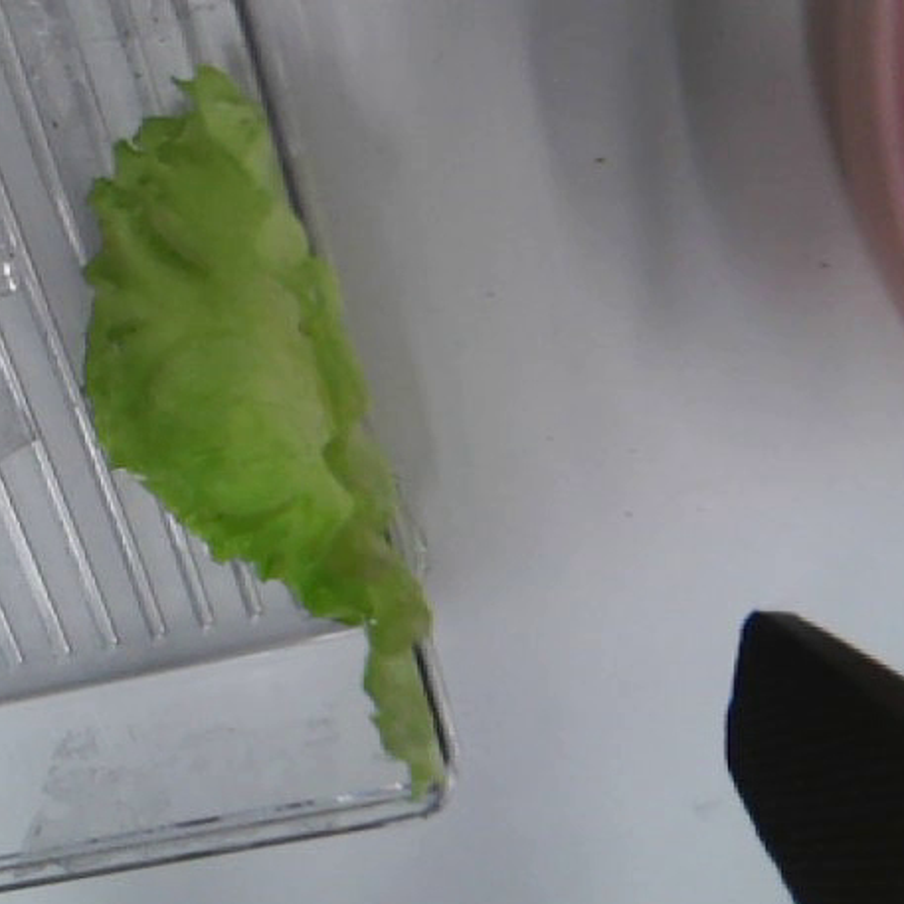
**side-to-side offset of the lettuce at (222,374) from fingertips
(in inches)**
0.9 in left.

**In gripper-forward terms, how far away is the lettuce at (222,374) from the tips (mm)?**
Roughly 76 mm.

